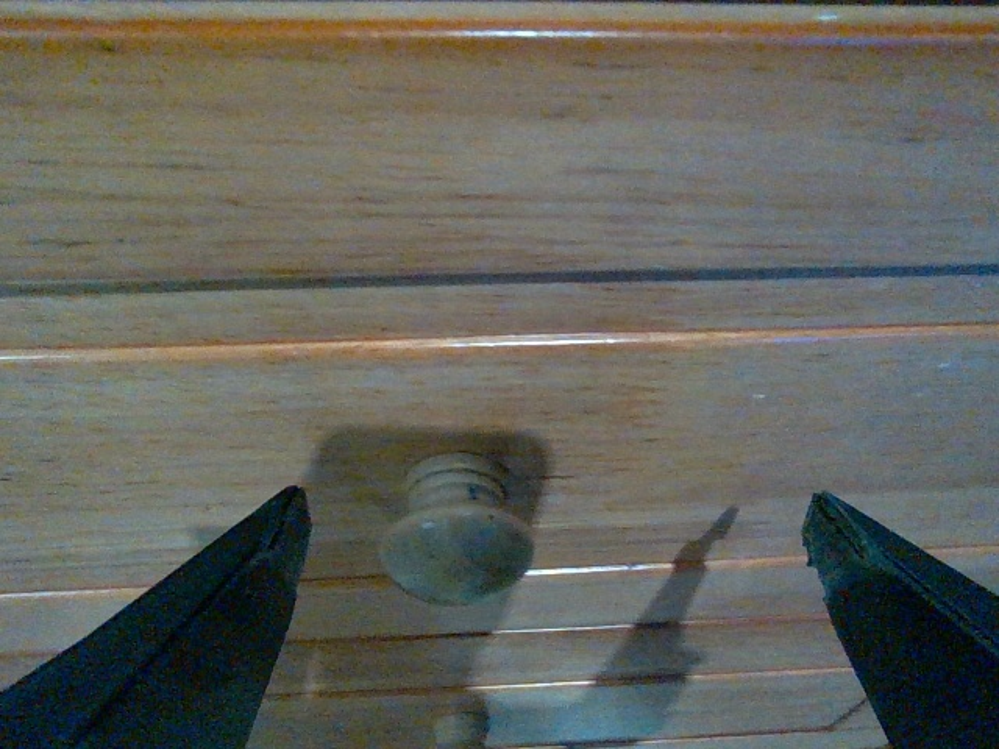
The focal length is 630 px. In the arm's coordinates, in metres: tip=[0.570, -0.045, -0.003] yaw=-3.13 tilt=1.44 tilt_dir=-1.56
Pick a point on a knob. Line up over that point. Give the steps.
Knob: at (456, 540)
Spot straight below the gripper: (553, 514)
Gap right in the image: about -0.016 m
Gap up in the image: about -0.006 m
Image right, in the arm's axes = (cos(yaw), sin(yaw)) = (cos(-3.13), sin(-3.13)) = (-1.000, -0.012)
Image up, in the arm's axes = (-sin(yaw), cos(yaw)) = (0.012, -1.000)
Move = gap right * image right + gap up * image up = -0.016 * (-1.000, -0.012) + (-0.006) * (0.012, -1.000) = (0.016, 0.006) m
Target = tip + move = (0.570, -0.045) + (0.016, 0.006) = (0.586, -0.039) m
Distance to move = sqrt(0.016^2 + 0.006^2) = 0.017 m
Lined up before the move (within 0.02 m)? 0.017 < 0.02, so yes
